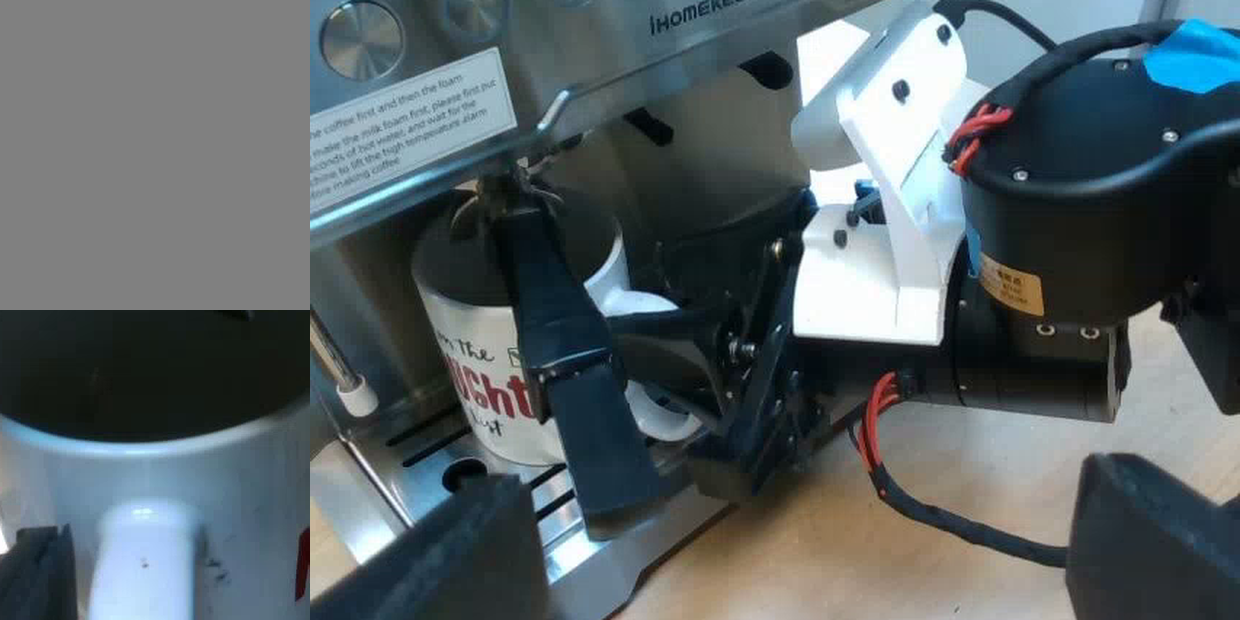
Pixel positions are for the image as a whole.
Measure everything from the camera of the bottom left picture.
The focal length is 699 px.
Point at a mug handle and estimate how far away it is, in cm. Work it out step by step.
Pixel: (145, 577)
Endpoints: (92, 585), (194, 588)
Apparent span = √((194 - 92)² + (588 - 585)²) = 102 px
Real span ≈ 1.6 cm
Distance = focal length · real span / apparent span = 699 · 1.6 / 102 = 11.0 cm
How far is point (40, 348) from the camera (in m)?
0.15
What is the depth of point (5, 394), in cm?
13.6
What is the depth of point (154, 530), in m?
0.12
